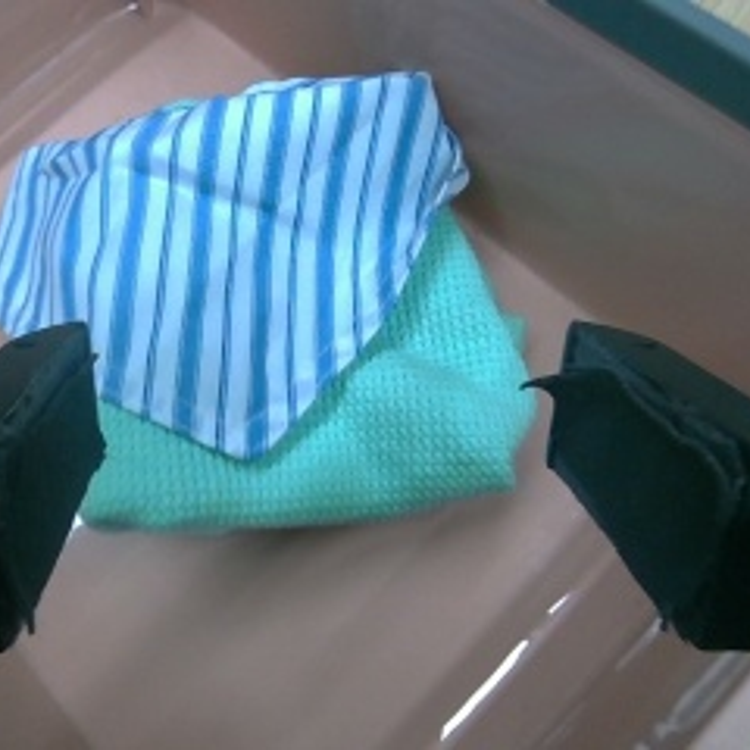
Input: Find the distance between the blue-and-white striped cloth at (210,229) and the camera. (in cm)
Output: 16.1 cm
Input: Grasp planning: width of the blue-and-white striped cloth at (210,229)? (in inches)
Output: 3.3 in
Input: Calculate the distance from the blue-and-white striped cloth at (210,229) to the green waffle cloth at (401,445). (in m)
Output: 0.067 m
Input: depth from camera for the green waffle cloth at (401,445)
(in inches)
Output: 5.9 in
